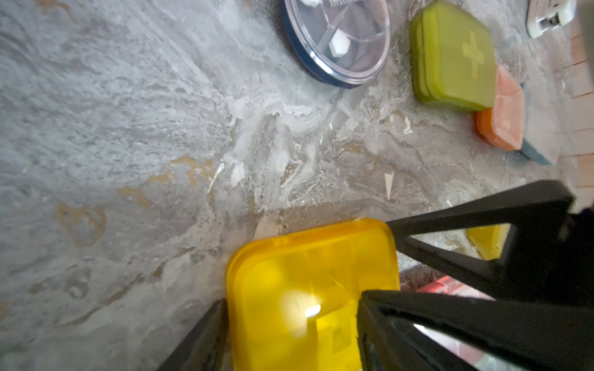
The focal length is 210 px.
Scanning this image right to left, as in Arabic, would you reach the orange pillbox at <501, 112> after or before the centre? Answer: Before.
Would it be false to say the round dark pillbox at <337, 42> is to the right of the lime-olive pillbox at <453, 54> from the camera's view? Answer: Yes.
If a flashlight at the lime-olive pillbox at <453, 54> were aimed straight at the round dark pillbox at <337, 42>, which way across the photo would its beam point, right or left? Answer: Left.
If you moved straight from the lens to each object at the same pace, which trip, to the round dark pillbox at <337, 42> or the orange pillbox at <501, 112>, would be quicker? Answer: The round dark pillbox.
